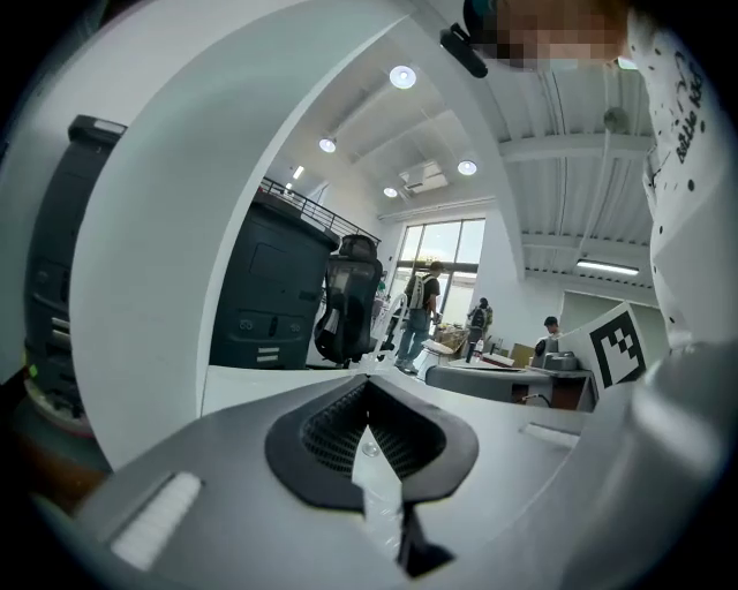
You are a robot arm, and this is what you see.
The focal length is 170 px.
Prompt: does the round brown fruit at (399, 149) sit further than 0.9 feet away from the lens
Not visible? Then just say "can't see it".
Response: can't see it

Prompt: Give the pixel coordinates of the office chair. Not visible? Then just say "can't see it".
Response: (349, 293)

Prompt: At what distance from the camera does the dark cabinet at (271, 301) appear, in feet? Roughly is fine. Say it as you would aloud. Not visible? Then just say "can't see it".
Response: Two feet.

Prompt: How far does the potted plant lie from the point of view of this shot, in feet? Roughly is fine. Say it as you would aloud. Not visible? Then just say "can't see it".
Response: can't see it

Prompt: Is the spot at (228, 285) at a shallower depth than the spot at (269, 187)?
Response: Yep.

